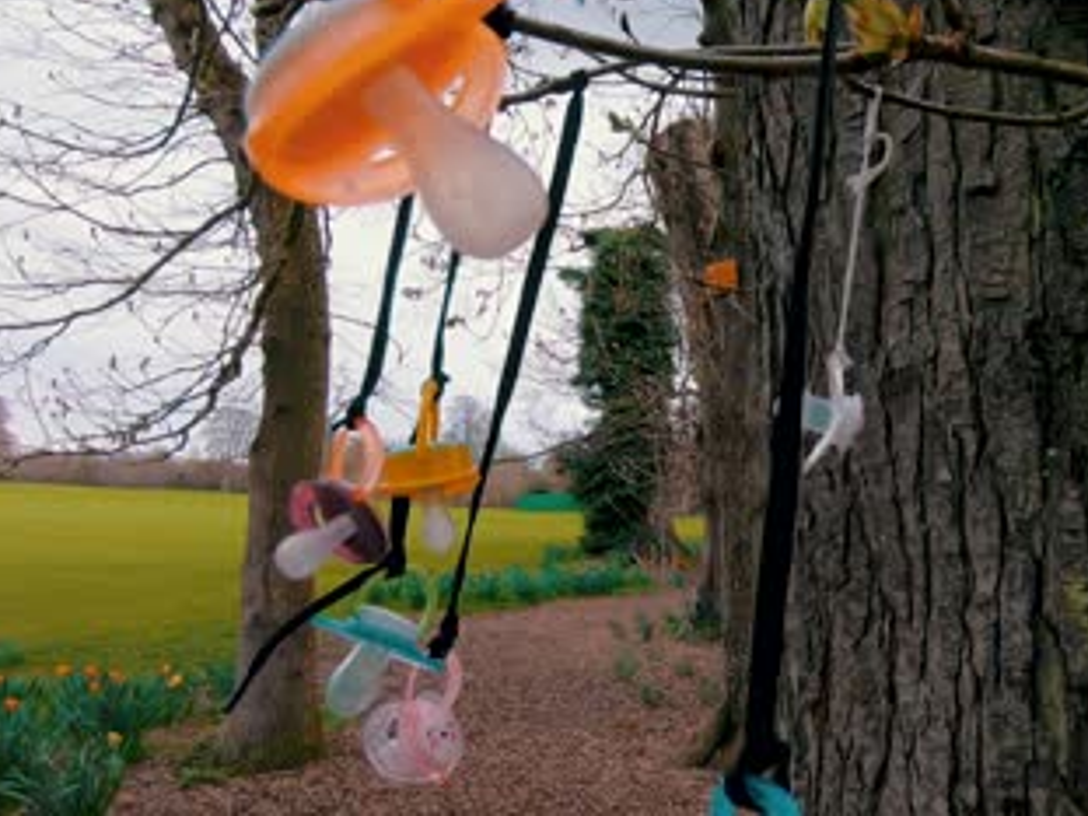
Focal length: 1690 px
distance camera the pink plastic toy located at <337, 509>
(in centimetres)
60
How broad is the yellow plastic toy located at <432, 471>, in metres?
0.03
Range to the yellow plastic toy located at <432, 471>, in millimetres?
599
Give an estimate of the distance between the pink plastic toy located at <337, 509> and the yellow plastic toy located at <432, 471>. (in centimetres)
4
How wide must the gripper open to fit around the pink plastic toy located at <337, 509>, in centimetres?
4
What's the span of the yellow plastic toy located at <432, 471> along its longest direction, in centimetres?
6
